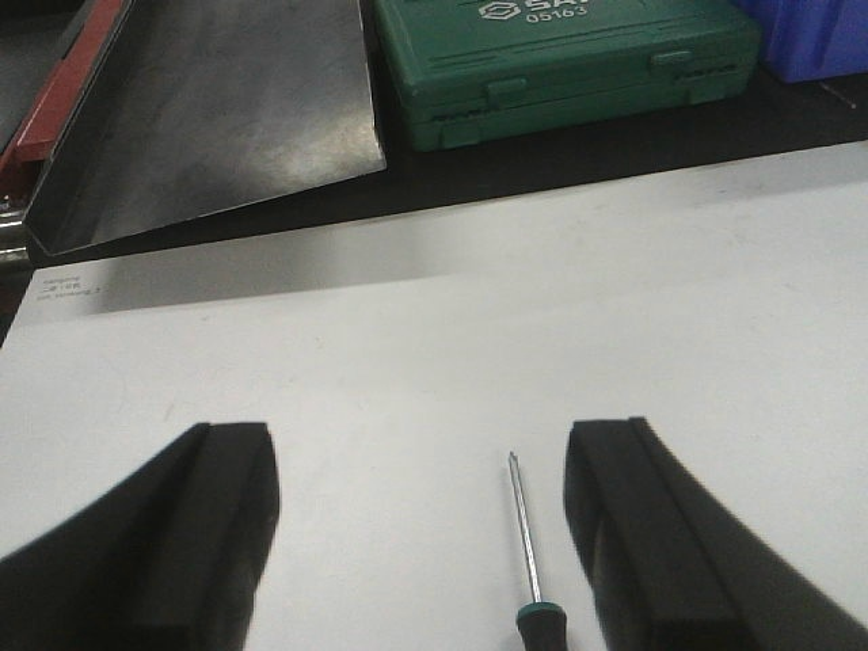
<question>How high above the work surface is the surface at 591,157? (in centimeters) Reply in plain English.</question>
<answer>Its height is 1.6 cm.</answer>
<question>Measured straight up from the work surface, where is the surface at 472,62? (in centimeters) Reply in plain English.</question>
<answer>Its height is 10.9 cm.</answer>
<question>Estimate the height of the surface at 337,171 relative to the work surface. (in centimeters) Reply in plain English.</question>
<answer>Its height is 8.6 cm.</answer>
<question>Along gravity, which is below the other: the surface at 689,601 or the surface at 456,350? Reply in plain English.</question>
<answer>It's the surface at 456,350.</answer>
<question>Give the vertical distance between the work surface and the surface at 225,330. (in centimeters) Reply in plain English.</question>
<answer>It's 0.0 cm up.</answer>
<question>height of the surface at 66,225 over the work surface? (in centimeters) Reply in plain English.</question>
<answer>It's 5.3 cm up.</answer>
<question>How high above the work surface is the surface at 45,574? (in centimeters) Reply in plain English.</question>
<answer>Its height is 32.4 cm.</answer>
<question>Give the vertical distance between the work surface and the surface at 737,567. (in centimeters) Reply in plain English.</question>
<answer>It's 31.4 cm up.</answer>
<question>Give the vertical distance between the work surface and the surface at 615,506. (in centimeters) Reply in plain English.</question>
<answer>Its height is 31.0 cm.</answer>
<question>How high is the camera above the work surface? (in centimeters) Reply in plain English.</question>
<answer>The camera is at 39.3 cm.</answer>
